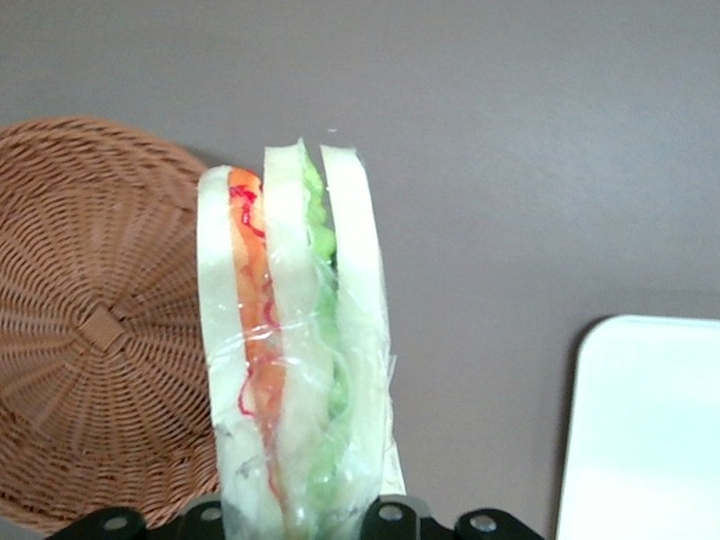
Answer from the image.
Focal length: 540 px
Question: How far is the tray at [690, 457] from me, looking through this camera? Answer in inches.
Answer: Estimated at 15.7 in.

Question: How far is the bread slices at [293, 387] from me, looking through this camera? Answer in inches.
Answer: Estimated at 4.7 in.

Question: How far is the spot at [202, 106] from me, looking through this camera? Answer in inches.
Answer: Estimated at 15.7 in.

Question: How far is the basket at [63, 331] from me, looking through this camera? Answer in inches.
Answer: Estimated at 15.8 in.

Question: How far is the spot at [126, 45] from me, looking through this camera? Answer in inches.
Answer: Estimated at 15.6 in.

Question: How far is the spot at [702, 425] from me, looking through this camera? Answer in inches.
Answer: Estimated at 15.6 in.

